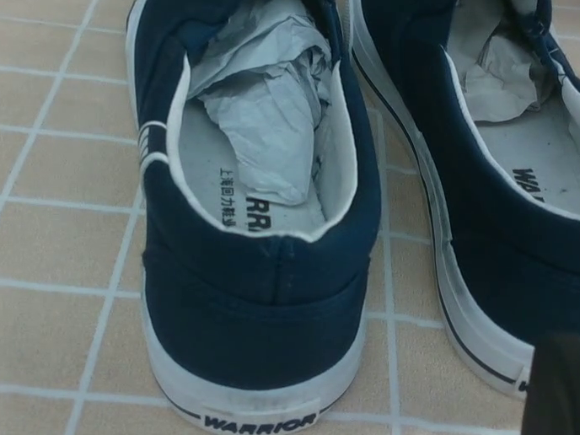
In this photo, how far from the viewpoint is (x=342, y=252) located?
184 millimetres

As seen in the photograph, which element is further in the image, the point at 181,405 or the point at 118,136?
the point at 118,136

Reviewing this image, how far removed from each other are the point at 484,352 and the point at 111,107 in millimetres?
185

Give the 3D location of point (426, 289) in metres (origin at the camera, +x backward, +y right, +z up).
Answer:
(-0.273, 0.049, -0.026)

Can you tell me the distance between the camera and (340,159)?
237 millimetres

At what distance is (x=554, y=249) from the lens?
204 mm

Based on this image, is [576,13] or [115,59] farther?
[576,13]

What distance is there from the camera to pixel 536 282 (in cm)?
21.2

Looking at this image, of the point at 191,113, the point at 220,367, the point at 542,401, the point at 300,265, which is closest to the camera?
the point at 542,401

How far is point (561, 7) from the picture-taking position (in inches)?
16.93

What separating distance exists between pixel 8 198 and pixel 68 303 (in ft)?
0.183

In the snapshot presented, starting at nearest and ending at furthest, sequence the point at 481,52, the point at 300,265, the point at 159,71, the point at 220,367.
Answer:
the point at 300,265
the point at 220,367
the point at 159,71
the point at 481,52

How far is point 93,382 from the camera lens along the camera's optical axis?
0.766 feet

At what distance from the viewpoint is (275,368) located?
0.198m

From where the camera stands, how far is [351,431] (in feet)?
0.757

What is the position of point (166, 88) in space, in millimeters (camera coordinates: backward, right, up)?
(-237, -38, 40)

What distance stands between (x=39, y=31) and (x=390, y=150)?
0.175m

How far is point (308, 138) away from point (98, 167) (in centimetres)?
8.8

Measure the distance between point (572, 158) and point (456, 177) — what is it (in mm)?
66

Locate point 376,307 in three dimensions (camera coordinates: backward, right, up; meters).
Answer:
(-0.265, 0.030, -0.031)

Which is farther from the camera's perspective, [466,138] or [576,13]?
[576,13]

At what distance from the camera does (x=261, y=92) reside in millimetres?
276

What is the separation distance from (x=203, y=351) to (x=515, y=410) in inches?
4.22
